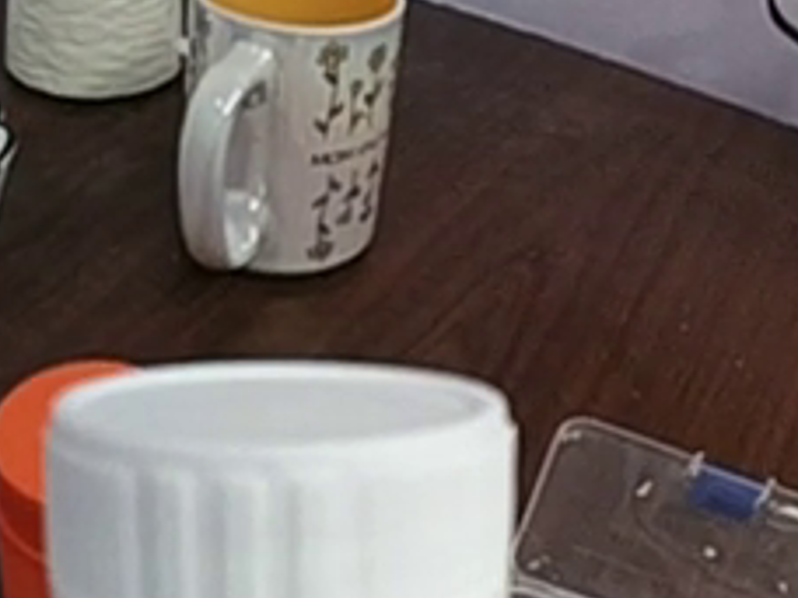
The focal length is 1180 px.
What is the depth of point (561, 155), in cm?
62.0
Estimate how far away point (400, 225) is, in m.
0.550
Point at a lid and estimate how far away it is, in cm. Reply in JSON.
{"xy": [652, 529], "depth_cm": 40.0}
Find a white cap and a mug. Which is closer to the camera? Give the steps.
White cap: pixel (253, 512), depth ≈ 6.0 cm
Mug: pixel (323, 36), depth ≈ 43.5 cm
Compare the depths: 6.0 < 43.5
Answer: white cap
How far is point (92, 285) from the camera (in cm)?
49.7
